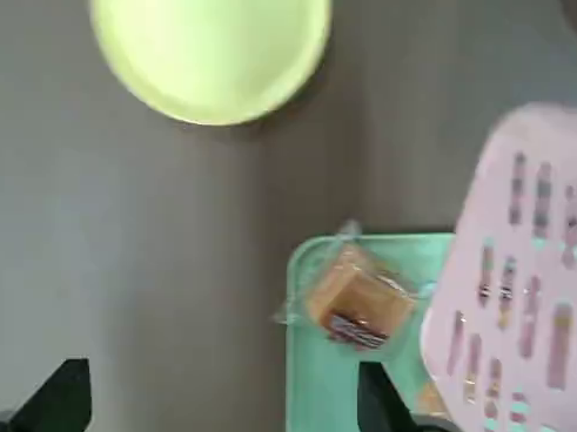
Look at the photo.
Input: Project the fingertip-to-yellow plate at (210,19) vector onto the approach axis: how long is it? (in cm) No need to be exact.
Output: 24
Input: How much do the fingers need to go left or right to get in line with the yellow plate at (210,19)? (in cm) No need to be exact. Use signs: + is left.
Output: 3
